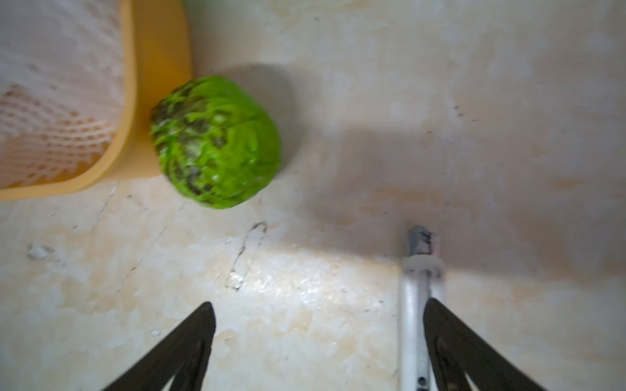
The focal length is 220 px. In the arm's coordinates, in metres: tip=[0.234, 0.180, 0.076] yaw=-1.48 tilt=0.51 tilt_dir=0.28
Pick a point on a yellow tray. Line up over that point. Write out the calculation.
Yellow tray: pixel (153, 21)
Where the gripper would land: (325, 268)
Gap right in the picture ≈ -0.095 m
Gap up in the picture ≈ 0.140 m
Picture right, in the arm's axes = (cos(yaw), sin(yaw)) = (cos(-1.48), sin(-1.48)) = (0.091, -0.996)
Picture up, in the arm's axes = (-sin(yaw), cos(yaw)) = (0.996, 0.091)
Move = gap right × picture right + gap up × picture up = -0.095 × (0.091, -0.996) + 0.140 × (0.996, 0.091) = (0.131, 0.107) m
New position = tip + move = (0.234, 0.180) + (0.131, 0.107) = (0.365, 0.287) m
Length of the move = √(0.131² + 0.107²) = 0.169 m
Lined up already (within 0.02 m)? 0.169 ≥ 0.02, so no
